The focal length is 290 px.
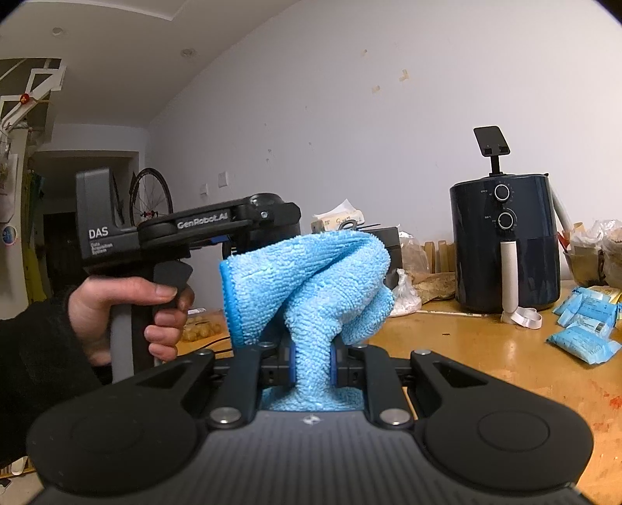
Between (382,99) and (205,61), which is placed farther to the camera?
(205,61)

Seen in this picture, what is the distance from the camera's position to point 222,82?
160.0 centimetres

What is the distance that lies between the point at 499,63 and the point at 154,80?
2.260 m

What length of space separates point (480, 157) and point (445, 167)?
14.1 cm

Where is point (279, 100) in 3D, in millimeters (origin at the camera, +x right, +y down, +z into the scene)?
(-153, -846, 1343)

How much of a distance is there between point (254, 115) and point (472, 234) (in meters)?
1.359

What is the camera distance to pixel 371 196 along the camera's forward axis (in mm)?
1134

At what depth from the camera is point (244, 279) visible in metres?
0.105

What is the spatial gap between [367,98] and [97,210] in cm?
118.3

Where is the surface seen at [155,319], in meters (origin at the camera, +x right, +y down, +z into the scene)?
(-0.125, 0.047, 0.209)

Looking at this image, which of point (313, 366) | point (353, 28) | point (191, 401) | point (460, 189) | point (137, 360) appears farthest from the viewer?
point (353, 28)

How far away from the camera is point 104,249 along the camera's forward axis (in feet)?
0.556

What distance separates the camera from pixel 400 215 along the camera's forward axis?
1.068 metres

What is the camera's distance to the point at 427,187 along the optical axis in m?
0.987

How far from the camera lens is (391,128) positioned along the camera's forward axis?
1033mm

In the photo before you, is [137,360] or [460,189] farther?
[460,189]

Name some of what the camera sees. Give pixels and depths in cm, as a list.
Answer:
- wooden table (505, 350): 35.6 cm
- blue microfibre cloth (307, 288): 11.2 cm

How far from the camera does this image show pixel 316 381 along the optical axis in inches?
3.89
